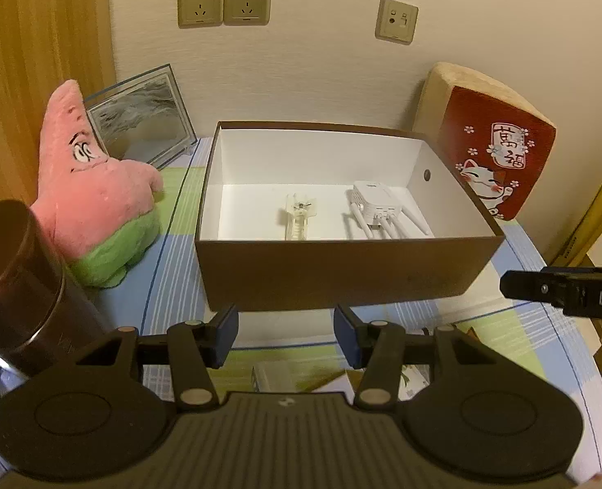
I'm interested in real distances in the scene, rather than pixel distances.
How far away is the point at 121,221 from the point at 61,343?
0.15 metres

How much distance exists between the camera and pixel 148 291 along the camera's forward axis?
13.29 inches

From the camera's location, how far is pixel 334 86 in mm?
565

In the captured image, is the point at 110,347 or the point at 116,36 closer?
the point at 110,347

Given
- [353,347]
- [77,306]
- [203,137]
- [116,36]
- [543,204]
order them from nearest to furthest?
[353,347]
[77,306]
[116,36]
[203,137]
[543,204]

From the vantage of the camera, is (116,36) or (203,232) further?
(116,36)

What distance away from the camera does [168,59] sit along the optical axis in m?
0.46

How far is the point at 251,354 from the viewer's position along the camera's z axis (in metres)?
0.31

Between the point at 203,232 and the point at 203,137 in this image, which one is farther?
the point at 203,137

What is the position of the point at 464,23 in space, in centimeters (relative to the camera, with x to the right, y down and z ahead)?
(36.9, -47.9, 46.6)

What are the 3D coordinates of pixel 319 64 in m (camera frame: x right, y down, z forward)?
(0.041, -0.355, 0.529)

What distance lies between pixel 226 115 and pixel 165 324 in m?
0.44

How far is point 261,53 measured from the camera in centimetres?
49.4

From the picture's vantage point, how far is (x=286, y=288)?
31.0 centimetres

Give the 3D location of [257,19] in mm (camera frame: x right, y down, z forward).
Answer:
(-75, -411, 443)

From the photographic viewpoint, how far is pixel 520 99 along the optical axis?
409mm

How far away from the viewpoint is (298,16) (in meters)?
0.45

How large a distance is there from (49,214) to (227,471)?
1.035ft

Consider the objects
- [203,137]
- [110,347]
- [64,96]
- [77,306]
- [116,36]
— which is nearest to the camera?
[110,347]

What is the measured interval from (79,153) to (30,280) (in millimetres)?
195

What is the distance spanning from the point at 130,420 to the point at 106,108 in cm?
48.6

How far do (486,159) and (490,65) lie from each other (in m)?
0.33

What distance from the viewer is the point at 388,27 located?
0.48 metres
